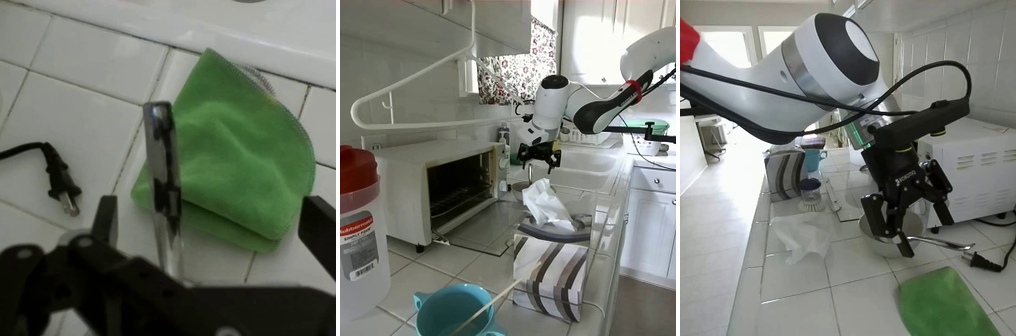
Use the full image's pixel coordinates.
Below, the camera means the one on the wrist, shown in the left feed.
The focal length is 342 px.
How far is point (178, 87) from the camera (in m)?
0.275
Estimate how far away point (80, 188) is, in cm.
27.2
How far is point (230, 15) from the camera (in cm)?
28.6
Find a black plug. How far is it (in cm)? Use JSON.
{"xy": [62, 180], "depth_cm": 25.7}
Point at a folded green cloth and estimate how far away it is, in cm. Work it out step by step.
Position in the image: (242, 154)
Edge pixels: (203, 231), (270, 86)
Size in pixels = √((270 − 203)² + (231 − 86)²) = 160 px
Actual size ≈ 12.0 cm
Distance from the camera = focal length × actual size / size in pixels = 342 × 12.0 / 160 = 25.6 cm
